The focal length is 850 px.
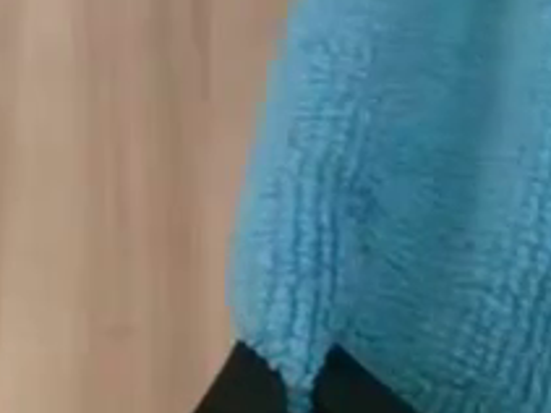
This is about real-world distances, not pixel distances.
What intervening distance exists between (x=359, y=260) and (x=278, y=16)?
8.0cm

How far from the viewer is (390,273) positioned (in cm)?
10.8

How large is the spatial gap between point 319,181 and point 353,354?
2.2 centimetres

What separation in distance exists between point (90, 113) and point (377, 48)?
84 mm

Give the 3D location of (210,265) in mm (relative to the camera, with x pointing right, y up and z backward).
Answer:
(-13, -11, -161)

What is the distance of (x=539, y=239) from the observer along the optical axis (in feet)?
0.352

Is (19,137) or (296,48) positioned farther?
(19,137)

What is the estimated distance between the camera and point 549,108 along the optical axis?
0.115 m

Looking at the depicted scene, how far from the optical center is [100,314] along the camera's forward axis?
166 mm

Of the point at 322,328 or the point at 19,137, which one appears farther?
the point at 19,137

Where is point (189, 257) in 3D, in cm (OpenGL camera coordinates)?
(-1.7, -1.0, -16.2)

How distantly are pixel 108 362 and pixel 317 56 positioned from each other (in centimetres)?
7.8

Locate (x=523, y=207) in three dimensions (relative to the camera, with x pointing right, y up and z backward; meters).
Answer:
(0.031, 0.000, -0.110)

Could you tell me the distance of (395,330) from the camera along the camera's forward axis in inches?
4.18

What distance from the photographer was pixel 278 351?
0.312 ft

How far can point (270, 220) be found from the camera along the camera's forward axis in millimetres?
105

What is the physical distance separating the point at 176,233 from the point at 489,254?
73mm

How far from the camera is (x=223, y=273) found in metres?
0.157

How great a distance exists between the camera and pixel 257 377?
0.088 metres

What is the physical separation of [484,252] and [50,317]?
0.095 m
